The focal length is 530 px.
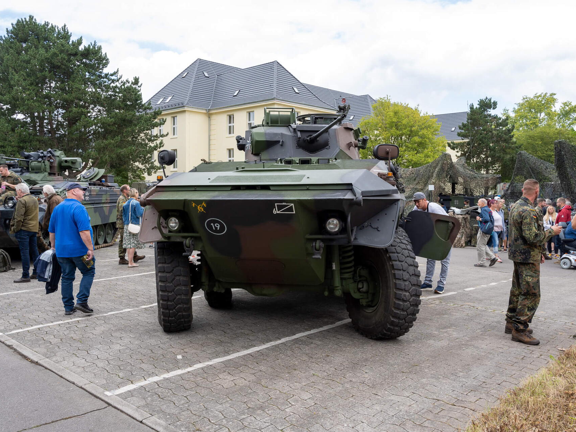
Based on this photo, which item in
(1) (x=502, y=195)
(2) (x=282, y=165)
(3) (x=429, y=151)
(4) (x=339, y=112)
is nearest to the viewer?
(2) (x=282, y=165)

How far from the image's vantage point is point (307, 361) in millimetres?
4893

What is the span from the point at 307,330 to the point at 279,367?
4.20 feet

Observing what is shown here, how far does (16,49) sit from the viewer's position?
28.8m

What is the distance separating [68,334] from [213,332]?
1579 millimetres

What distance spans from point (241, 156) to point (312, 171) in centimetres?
2763

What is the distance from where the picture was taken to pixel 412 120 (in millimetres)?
31655

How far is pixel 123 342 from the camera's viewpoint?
18.2 ft

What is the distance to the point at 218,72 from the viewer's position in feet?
136

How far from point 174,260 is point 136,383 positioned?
5.15ft

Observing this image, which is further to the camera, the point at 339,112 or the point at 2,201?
the point at 2,201

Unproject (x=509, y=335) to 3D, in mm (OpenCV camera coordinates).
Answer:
(2416, 1305, 5742)

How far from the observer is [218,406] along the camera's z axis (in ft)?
12.8

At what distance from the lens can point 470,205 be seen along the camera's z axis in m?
19.1

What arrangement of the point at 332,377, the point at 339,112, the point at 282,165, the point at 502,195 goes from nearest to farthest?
1. the point at 332,377
2. the point at 282,165
3. the point at 339,112
4. the point at 502,195

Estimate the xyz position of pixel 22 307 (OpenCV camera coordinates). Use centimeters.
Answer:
(-357, 123, 717)

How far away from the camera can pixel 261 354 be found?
16.8 ft

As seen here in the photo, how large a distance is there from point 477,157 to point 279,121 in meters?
41.2

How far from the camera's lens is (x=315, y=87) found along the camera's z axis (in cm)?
4538

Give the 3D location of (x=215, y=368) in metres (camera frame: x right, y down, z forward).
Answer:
(-0.65, 1.36, 4.72)

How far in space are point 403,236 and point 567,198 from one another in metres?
10.4

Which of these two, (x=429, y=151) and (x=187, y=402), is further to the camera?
(x=429, y=151)
